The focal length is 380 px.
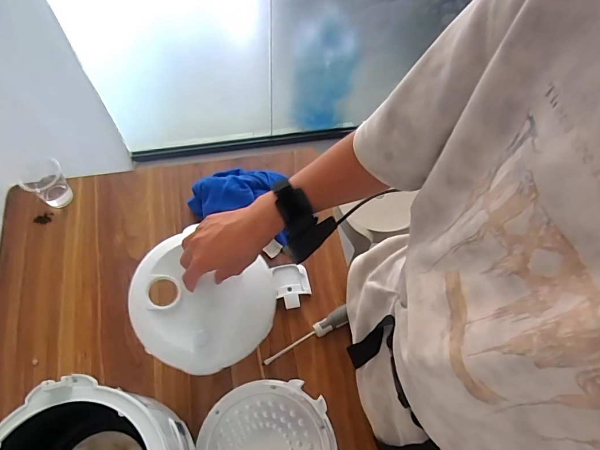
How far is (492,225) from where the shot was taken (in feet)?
0.890

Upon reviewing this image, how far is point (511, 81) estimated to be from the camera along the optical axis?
0.260 m

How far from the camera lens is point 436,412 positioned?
0.324 meters

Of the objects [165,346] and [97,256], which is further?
[97,256]

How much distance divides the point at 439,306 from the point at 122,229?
22.67 inches

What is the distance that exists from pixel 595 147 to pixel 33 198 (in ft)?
2.730

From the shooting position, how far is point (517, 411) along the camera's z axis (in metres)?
0.267

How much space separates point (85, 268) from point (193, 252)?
306mm

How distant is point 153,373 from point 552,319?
0.538m

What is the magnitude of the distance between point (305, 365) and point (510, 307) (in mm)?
394

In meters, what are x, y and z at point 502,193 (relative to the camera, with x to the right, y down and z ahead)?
(0.136, -0.020, 0.263)

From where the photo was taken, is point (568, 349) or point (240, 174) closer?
point (568, 349)

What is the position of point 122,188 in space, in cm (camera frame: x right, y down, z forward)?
(-34.6, -6.8, 73.4)

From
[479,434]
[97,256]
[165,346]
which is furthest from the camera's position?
[97,256]

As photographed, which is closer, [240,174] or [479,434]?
[479,434]

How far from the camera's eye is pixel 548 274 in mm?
237

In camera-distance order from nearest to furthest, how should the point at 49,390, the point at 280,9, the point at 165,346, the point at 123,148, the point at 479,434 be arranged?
the point at 479,434
the point at 49,390
the point at 165,346
the point at 280,9
the point at 123,148

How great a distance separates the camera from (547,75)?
0.238 meters

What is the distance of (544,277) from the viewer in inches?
9.45

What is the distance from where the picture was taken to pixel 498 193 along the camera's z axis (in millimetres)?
267

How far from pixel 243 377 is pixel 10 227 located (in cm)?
51.9

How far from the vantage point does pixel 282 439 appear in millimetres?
528

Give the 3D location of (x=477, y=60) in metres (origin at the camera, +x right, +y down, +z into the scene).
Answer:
(0.126, -0.116, 0.286)
